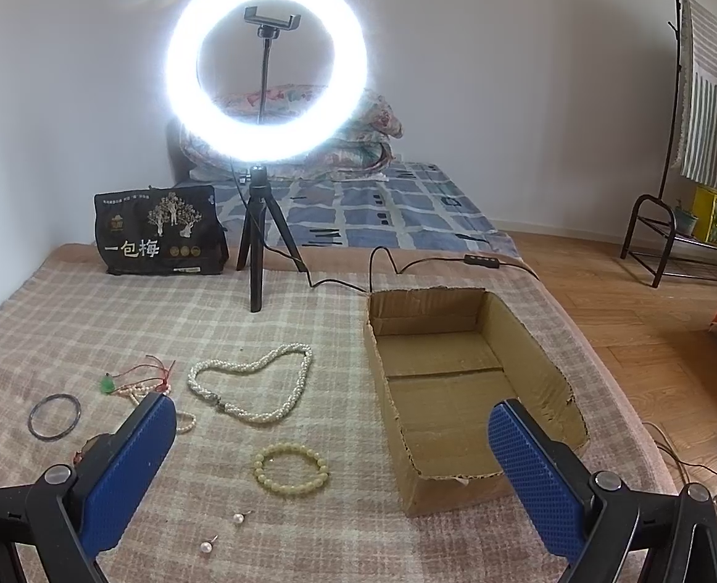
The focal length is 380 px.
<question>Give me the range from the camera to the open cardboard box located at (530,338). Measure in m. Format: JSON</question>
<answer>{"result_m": 0.392}</answer>
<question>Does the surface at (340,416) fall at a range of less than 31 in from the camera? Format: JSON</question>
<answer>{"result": true}</answer>
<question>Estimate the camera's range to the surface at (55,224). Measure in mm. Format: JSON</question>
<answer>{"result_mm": 615}</answer>
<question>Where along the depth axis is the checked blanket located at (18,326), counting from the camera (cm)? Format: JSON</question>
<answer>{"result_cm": 41.5}</answer>
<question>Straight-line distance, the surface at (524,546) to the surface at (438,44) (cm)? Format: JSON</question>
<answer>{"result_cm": 178.7}</answer>
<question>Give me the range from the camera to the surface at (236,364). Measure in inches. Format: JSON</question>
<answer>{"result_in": 16.6}</answer>
